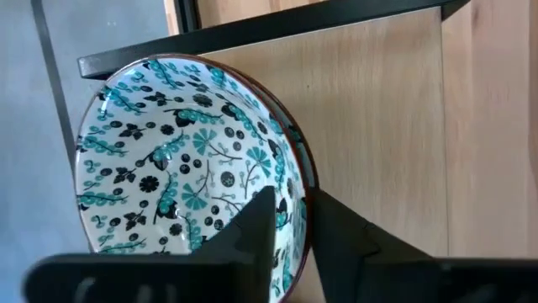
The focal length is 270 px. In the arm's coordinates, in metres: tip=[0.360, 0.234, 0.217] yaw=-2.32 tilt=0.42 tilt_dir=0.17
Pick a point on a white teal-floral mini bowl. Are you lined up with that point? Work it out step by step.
White teal-floral mini bowl: pixel (181, 172)
Where the gripper would land: (300, 197)
Offset right in the picture ≈ -0.069 m
Offset up in the picture ≈ 0.005 m
Picture right, in the arm's axes = (cos(yaw), sin(yaw)) = (cos(-2.32), sin(-2.32)) = (-0.681, -0.732)
Picture up, in the arm's axes = (-sin(yaw), cos(yaw)) = (0.732, -0.681)
Move = offset right * picture right + offset up * picture up = -0.069 * (-0.681, -0.732) + 0.005 * (0.732, -0.681) = (0.051, 0.047) m
New position = tip + move = (0.360, 0.234) + (0.051, 0.047) = (0.411, 0.281) m
Distance to move = sqrt(0.051^2 + 0.047^2) = 0.069 m
Lined up (within 0.02 m)? 0.069 >= 0.02, so no
